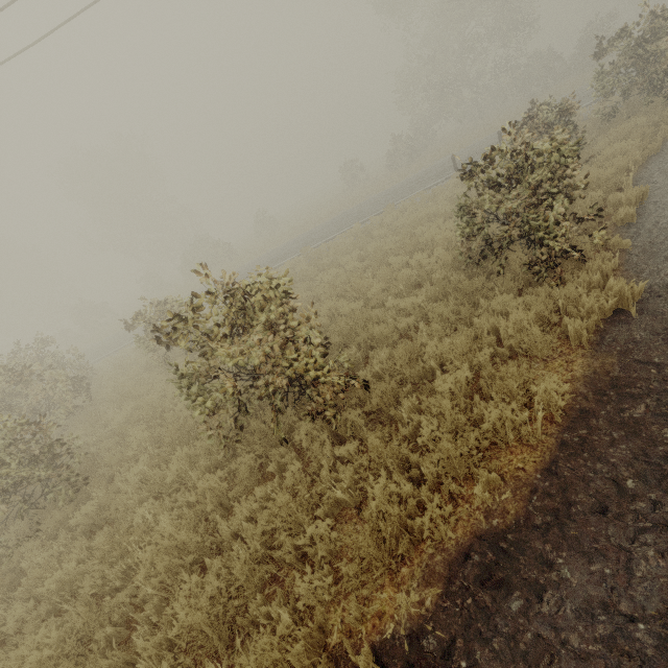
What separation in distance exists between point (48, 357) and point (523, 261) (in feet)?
58.4

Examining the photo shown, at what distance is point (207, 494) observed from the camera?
15.8ft

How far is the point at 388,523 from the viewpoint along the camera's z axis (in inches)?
128

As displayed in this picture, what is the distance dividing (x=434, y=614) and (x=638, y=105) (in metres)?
17.1

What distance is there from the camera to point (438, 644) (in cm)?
275

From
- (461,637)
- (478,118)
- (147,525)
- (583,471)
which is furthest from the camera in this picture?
(478,118)

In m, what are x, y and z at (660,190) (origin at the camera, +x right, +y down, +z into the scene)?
(7.05, -3.10, 7.22)

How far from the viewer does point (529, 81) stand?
2903 cm

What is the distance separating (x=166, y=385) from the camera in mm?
10367

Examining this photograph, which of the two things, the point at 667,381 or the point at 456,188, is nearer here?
the point at 667,381

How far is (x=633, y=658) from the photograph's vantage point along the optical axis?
226 centimetres

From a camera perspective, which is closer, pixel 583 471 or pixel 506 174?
pixel 583 471

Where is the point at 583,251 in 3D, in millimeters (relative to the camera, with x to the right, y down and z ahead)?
(4271, -1418, 5707)

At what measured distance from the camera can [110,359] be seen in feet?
57.5

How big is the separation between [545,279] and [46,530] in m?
10.4

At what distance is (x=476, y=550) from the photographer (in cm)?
318

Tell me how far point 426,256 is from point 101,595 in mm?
9174

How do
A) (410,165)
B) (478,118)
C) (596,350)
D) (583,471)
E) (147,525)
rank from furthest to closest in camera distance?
(478,118)
(410,165)
(147,525)
(596,350)
(583,471)

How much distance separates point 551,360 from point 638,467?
1.75m

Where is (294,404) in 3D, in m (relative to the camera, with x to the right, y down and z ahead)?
(-0.72, 1.29, 6.11)

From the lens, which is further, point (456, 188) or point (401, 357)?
point (456, 188)

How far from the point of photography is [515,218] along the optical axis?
6.50 metres
